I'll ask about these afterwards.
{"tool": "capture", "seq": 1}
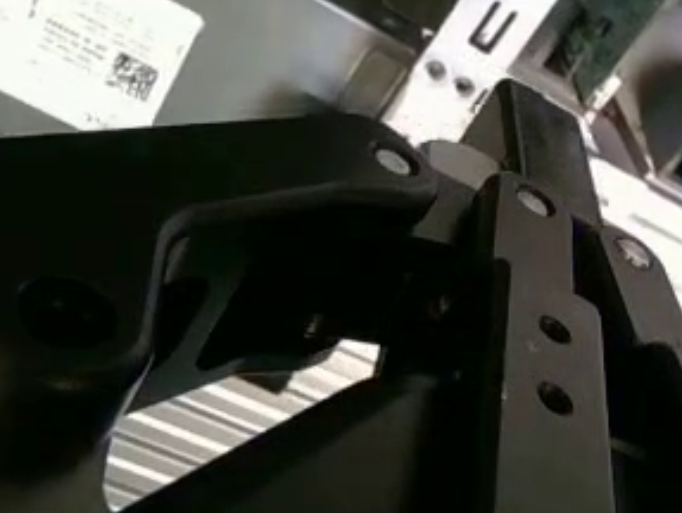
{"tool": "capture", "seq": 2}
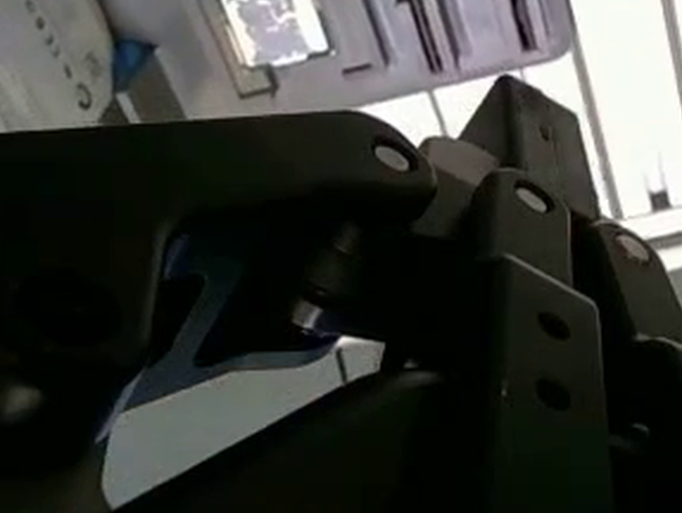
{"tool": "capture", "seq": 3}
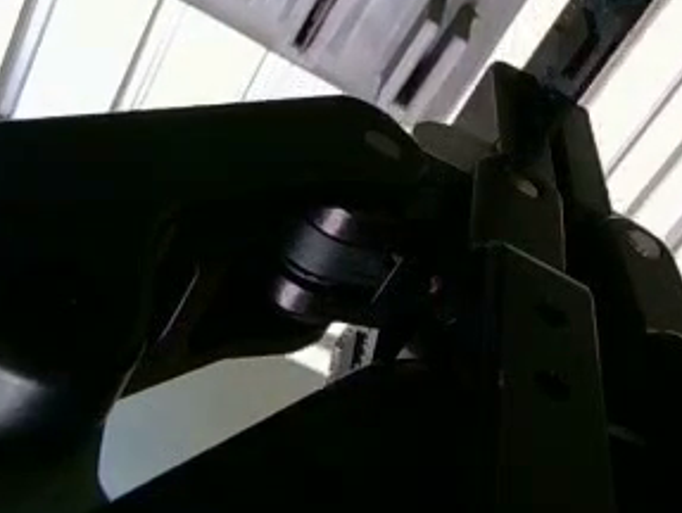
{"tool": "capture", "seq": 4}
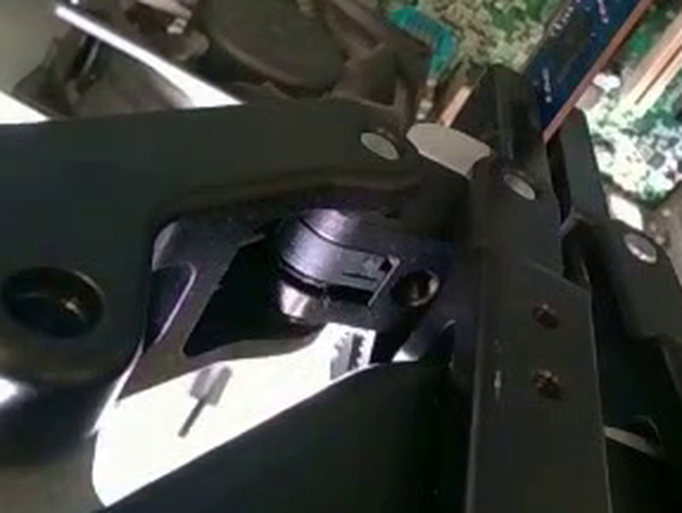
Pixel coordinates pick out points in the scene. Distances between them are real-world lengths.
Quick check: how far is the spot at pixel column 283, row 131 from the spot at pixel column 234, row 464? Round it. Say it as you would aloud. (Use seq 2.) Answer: four centimetres
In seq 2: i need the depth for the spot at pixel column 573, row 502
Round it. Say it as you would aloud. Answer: seven centimetres
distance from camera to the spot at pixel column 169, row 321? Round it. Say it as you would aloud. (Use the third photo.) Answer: ten centimetres
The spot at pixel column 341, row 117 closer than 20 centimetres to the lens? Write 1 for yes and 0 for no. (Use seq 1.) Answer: 1
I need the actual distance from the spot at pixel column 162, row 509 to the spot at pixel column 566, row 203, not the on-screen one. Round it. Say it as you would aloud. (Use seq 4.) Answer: eight centimetres
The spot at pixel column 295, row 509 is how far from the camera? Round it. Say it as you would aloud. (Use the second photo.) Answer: seven centimetres
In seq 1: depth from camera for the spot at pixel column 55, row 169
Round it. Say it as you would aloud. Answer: nine centimetres
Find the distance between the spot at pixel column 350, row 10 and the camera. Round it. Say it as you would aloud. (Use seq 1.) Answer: twenty-one centimetres
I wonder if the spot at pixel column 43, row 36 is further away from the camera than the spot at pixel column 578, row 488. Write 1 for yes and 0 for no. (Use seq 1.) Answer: 1
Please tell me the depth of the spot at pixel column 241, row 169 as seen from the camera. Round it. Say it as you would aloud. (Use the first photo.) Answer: ten centimetres
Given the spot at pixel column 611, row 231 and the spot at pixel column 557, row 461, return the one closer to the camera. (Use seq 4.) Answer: the spot at pixel column 557, row 461
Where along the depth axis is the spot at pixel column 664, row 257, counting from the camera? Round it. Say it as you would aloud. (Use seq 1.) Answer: forty-three centimetres
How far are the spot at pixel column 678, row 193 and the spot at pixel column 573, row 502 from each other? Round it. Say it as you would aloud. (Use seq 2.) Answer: thirty-six centimetres
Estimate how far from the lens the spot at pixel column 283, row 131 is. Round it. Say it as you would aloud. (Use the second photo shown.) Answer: eleven centimetres
